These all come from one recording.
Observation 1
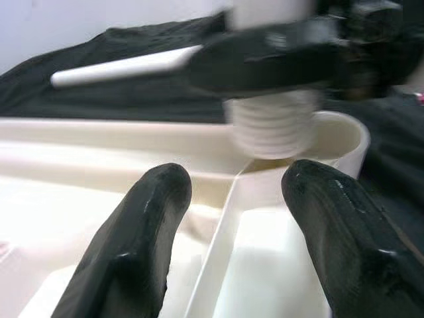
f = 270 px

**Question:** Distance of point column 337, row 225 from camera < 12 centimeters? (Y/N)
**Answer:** Y.

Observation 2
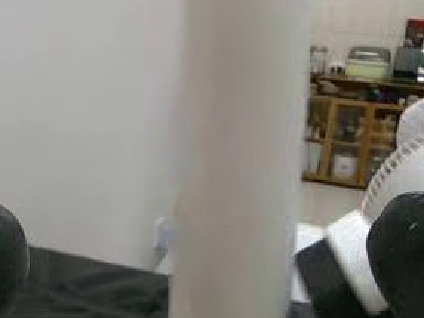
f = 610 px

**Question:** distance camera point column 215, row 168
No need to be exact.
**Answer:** 11 centimeters.

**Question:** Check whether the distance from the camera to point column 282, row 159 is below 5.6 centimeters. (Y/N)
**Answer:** N.

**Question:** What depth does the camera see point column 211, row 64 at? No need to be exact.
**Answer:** 10 centimeters.

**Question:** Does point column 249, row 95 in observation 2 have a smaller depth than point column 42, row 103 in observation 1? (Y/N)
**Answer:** Y.

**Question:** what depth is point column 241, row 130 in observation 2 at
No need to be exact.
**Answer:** 11 centimeters.

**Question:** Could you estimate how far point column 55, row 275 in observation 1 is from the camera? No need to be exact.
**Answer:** 16 centimeters.

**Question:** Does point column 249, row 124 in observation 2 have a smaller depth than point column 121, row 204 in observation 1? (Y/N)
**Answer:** N.

